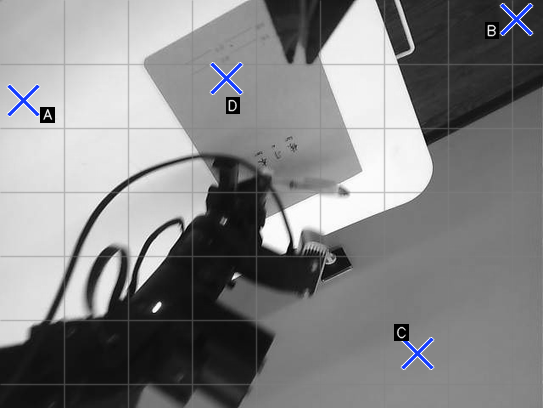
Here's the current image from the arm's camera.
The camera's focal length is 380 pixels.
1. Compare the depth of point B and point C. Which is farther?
Point B
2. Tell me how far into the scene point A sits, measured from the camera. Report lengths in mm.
Approximately 424 millimeters
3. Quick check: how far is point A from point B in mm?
Approximately 1348 millimeters
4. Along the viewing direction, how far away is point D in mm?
Approximately 438 millimeters
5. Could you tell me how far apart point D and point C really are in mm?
Approximately 597 millimeters
